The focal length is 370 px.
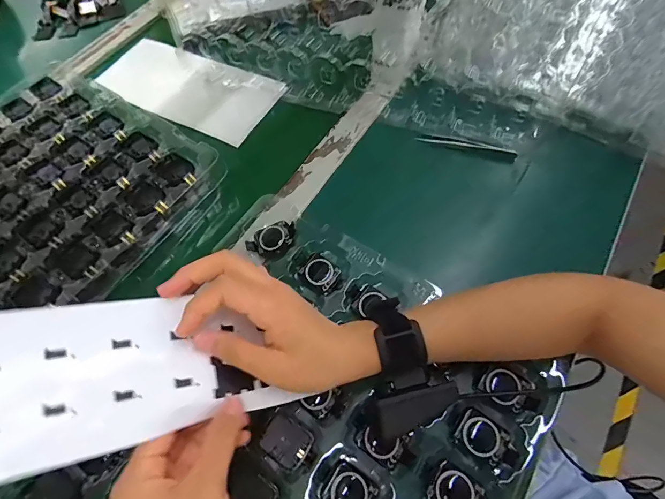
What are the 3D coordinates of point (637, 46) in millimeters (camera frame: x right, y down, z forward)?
(356, -237, 427)

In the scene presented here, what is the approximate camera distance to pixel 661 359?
249 mm

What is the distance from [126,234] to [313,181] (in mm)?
209

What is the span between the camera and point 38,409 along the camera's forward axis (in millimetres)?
199

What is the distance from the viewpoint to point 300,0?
40.4 centimetres

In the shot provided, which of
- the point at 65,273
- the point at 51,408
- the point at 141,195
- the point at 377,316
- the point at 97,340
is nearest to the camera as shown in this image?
the point at 51,408

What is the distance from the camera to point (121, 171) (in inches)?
16.75

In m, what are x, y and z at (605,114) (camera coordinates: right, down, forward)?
(0.307, -0.151, 0.411)

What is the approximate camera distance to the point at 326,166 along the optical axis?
1.466 ft

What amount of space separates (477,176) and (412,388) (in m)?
0.29

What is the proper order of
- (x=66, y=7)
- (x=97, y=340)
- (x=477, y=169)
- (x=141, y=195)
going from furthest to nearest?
(x=66, y=7)
(x=477, y=169)
(x=141, y=195)
(x=97, y=340)

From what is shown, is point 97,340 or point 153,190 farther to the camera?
point 153,190

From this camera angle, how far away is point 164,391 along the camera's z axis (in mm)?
228

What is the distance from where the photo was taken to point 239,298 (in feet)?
0.76

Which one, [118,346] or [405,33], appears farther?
[405,33]

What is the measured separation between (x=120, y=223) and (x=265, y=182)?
0.19 metres

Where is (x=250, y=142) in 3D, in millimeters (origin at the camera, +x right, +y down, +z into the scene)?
(-109, -142, 485)

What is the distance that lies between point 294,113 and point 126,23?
1.250 ft

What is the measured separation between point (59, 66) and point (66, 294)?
15.55 inches

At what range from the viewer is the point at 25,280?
36.5cm

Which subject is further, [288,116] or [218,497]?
[288,116]

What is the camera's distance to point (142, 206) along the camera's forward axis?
398 millimetres

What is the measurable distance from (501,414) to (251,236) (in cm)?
28.8
